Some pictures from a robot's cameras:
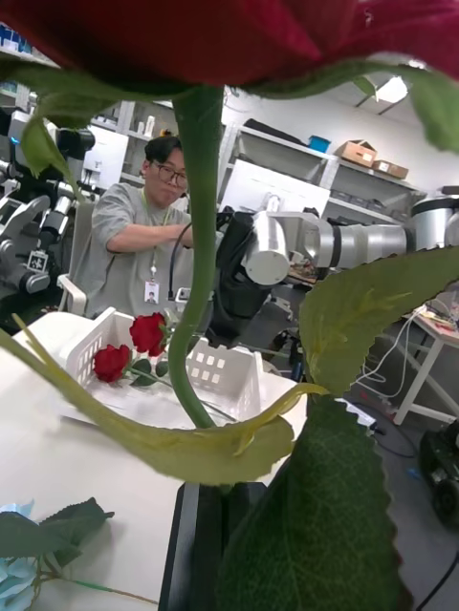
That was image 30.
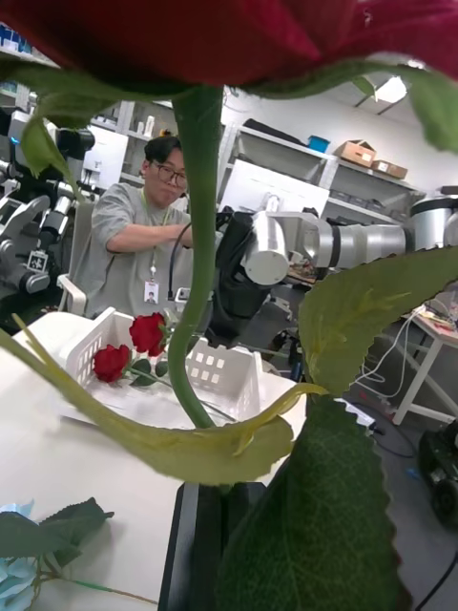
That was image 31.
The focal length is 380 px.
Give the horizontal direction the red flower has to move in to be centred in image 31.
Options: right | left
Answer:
right
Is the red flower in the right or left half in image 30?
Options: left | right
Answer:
left
